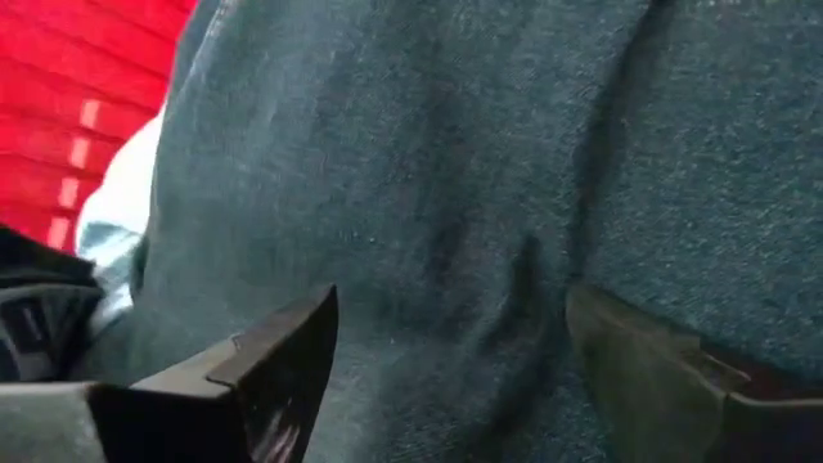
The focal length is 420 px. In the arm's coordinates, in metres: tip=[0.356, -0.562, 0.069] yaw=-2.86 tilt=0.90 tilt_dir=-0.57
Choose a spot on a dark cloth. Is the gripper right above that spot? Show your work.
Dark cloth: pixel (450, 154)
Spot straight below the gripper: (459, 304)
Offset right in the image ~ 0.002 m
Offset up in the image ~ 0.040 m
Image right, in the arm's axes = (cos(yaw), sin(yaw)) = (cos(-2.86), sin(-2.86)) = (-0.961, -0.278)
Image up, in the arm's axes = (-sin(yaw), cos(yaw)) = (0.278, -0.961)
Move = offset right * image right + offset up * image up = 0.002 * (-0.961, -0.278) + 0.040 * (0.278, -0.961) = (0.009, -0.039) m
Target = tip + move = (0.356, -0.562) + (0.009, -0.039) = (0.365, -0.601) m
Length of the move = sqrt(0.009**2 + (-0.039)**2) = 0.040 m
Lined up (within 0.02 m)? 0.040 >= 0.02, so no
